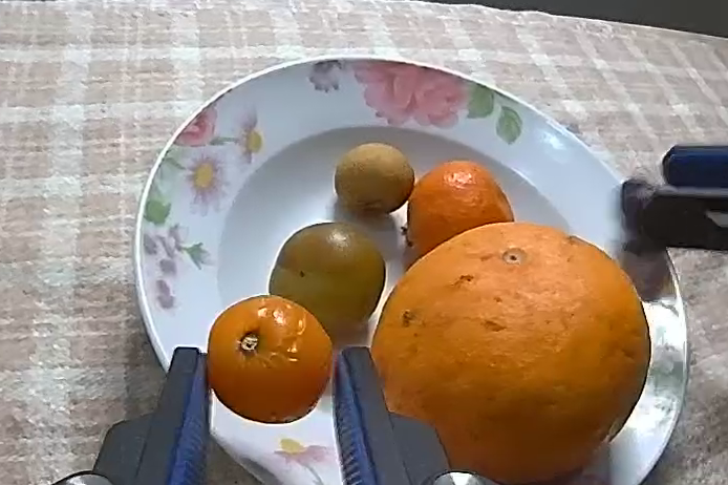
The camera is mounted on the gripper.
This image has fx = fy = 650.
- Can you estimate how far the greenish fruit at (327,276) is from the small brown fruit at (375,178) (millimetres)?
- I get 48 millimetres.
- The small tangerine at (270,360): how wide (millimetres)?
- My estimate is 22 millimetres.
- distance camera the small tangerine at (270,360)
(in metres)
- About 0.109 metres from the camera.
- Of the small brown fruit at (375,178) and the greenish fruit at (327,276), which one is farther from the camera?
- The small brown fruit sits farther back.
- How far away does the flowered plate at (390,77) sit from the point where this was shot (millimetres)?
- Its depth is about 240 millimetres.
